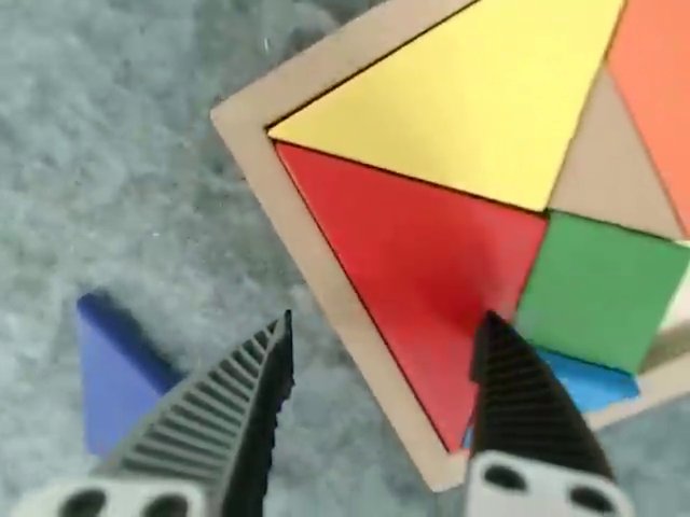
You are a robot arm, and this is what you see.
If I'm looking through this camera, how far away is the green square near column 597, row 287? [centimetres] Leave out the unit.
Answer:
11.9
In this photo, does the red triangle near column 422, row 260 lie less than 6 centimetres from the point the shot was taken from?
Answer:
no
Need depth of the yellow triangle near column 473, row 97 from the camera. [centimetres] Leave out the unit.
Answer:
10.9
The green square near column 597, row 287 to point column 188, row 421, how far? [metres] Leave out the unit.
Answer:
0.098
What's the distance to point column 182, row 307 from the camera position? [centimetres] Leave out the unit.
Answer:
13.4
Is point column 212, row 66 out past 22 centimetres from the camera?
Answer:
no
